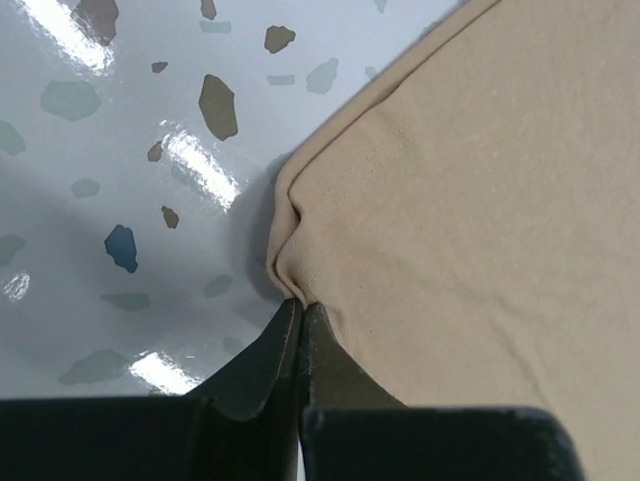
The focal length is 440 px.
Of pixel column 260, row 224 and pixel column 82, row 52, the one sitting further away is pixel column 260, row 224.
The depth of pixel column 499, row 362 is 24.9 cm.
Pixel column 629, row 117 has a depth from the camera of 25.5 cm.
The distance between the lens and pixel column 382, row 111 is 17.7 cm.
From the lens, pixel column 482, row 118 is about 20.3 cm away.
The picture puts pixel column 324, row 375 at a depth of 8.5 cm.
